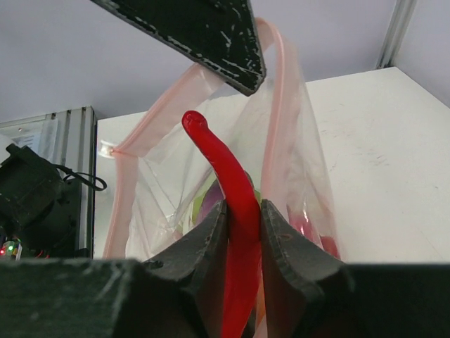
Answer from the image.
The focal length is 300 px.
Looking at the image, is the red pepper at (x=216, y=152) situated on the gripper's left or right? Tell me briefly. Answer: Left.
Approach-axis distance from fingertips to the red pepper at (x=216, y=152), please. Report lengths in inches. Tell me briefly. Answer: It's 0.4 inches.
